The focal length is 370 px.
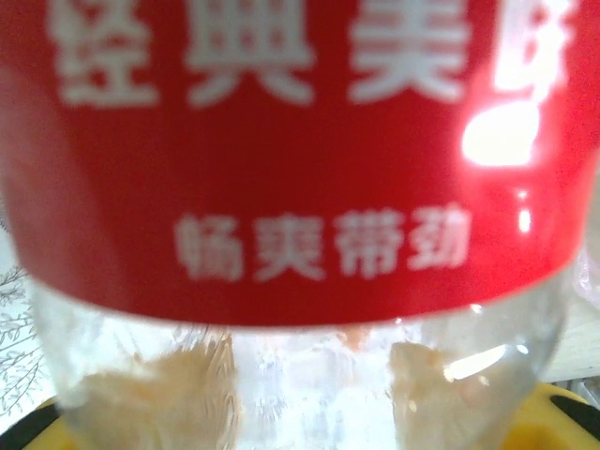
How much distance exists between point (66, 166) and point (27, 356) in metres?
0.24

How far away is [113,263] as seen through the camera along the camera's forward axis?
7.6 cm

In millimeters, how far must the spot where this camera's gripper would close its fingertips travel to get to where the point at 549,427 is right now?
52

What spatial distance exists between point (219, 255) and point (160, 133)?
0.085ft

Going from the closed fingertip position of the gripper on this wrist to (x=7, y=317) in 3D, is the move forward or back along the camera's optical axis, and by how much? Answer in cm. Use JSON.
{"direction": "forward", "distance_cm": 15.4}

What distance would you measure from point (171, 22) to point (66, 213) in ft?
0.14

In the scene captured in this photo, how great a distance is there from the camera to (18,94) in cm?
6.8

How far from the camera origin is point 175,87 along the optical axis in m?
0.07

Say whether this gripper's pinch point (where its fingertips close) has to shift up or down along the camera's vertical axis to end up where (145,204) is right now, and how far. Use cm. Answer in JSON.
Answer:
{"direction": "up", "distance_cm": 3.8}

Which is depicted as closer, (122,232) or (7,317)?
(122,232)

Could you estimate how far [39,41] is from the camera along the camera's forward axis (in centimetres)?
6.5

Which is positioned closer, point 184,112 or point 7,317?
point 184,112

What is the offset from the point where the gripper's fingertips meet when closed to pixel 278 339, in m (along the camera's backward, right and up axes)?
(0.015, -0.007, 0.010)

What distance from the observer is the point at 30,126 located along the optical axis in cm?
7.0

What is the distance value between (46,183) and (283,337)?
5.8 centimetres

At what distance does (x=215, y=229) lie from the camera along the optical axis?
72mm

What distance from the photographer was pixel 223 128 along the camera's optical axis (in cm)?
6.7

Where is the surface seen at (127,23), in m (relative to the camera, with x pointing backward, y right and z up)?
(-0.064, -0.031, 0.036)

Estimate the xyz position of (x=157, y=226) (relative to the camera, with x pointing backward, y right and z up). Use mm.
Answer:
(-72, -29, 0)

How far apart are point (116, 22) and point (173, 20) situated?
1.1 centimetres

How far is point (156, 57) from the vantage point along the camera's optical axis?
0.07m

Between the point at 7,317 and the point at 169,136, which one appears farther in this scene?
the point at 7,317

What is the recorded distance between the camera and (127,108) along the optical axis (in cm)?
6.7

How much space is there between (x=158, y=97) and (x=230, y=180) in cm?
2.0

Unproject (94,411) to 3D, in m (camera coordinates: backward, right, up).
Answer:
(-0.062, -0.036, -0.032)
